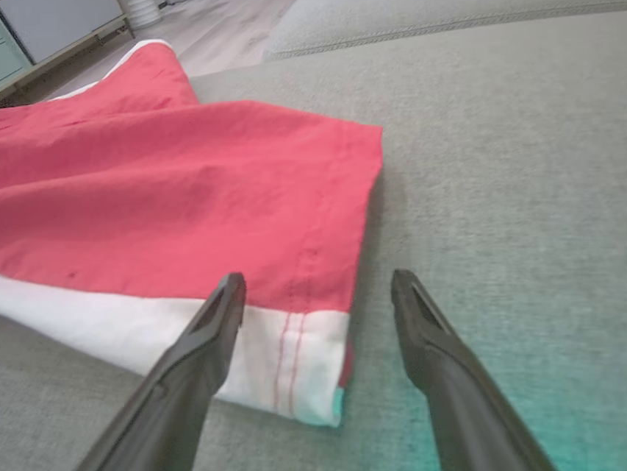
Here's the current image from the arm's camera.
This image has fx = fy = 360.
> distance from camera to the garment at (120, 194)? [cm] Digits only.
16
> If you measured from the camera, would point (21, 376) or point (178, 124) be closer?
point (21, 376)
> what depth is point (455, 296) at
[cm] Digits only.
11
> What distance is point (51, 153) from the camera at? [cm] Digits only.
19
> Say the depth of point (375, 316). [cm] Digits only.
11
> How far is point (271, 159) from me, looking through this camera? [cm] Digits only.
16
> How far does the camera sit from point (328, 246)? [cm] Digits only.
12
